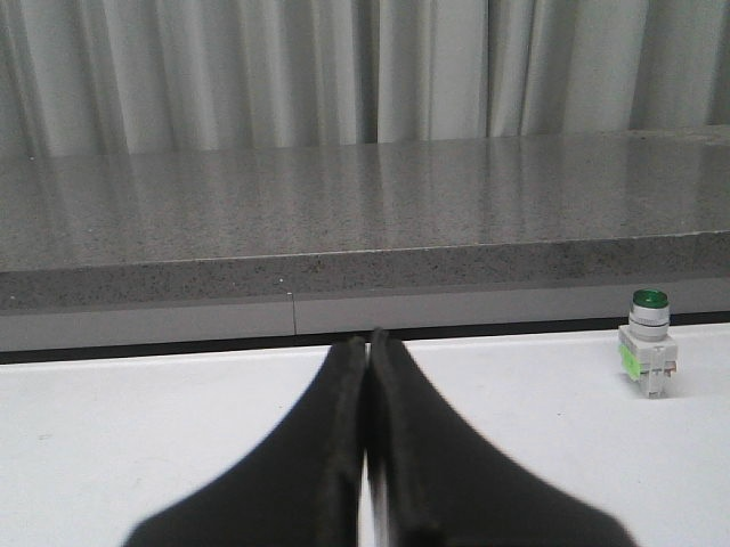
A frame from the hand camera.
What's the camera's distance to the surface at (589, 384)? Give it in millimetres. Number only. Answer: 463
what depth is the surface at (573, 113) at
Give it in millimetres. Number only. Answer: 1164
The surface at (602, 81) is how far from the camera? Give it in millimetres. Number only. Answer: 1132
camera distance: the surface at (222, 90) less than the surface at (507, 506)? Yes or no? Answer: no
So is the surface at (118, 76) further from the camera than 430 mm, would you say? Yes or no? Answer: yes
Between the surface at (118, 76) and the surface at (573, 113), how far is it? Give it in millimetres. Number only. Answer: 901
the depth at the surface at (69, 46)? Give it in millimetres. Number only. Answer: 1061
